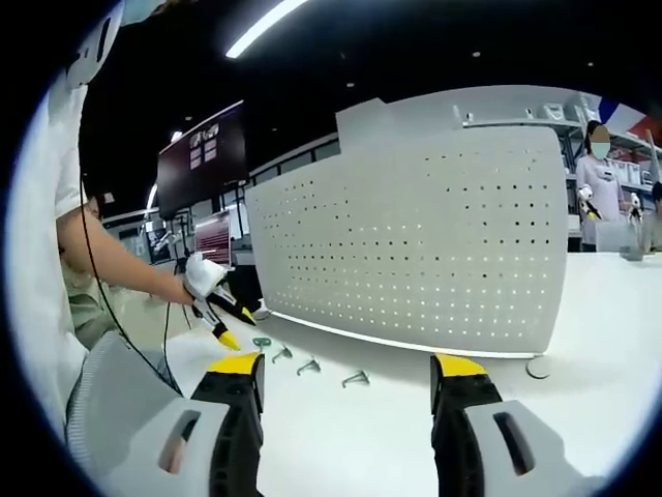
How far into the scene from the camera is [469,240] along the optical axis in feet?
0.937

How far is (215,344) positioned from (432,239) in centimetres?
54.6

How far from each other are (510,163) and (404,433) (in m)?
0.385

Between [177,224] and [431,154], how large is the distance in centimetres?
472.3

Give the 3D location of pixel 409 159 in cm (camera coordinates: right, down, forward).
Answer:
(10.1, -14.7, 30.7)

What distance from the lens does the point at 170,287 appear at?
328 mm

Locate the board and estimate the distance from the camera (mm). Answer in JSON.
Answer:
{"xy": [414, 249], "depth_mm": 339}

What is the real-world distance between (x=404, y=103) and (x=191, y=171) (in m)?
2.836

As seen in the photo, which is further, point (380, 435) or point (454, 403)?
point (380, 435)

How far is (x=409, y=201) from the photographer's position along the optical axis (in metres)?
0.325

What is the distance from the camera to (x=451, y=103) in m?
2.063

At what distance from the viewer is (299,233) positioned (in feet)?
1.562

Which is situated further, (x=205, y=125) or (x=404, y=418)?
(x=205, y=125)

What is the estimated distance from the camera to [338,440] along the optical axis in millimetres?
202

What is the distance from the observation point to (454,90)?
1.974m

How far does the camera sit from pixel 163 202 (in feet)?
2.540

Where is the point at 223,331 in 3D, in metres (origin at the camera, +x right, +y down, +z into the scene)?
(-0.235, 0.151, 0.366)

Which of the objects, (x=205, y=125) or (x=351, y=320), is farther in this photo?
(x=205, y=125)

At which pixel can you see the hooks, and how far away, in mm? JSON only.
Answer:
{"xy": [308, 366], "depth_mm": 371}
